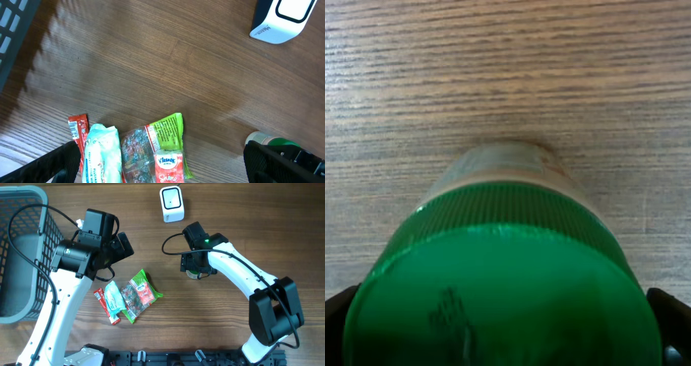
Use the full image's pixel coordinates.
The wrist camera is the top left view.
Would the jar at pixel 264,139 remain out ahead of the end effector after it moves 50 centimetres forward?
No
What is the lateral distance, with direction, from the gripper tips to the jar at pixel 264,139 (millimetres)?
212 millimetres right
